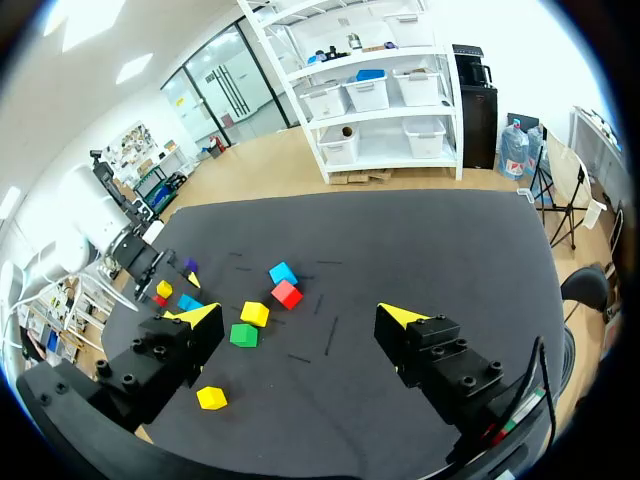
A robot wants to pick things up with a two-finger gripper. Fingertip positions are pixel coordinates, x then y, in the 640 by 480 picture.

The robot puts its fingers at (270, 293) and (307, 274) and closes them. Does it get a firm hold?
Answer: Yes

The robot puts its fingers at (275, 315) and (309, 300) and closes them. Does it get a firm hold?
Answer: No

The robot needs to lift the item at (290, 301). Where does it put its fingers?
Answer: [[271, 296], [304, 280]]

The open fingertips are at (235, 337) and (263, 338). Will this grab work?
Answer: Yes

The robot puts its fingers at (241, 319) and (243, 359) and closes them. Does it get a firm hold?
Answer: Yes

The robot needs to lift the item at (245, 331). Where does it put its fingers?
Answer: [[236, 323], [263, 353]]

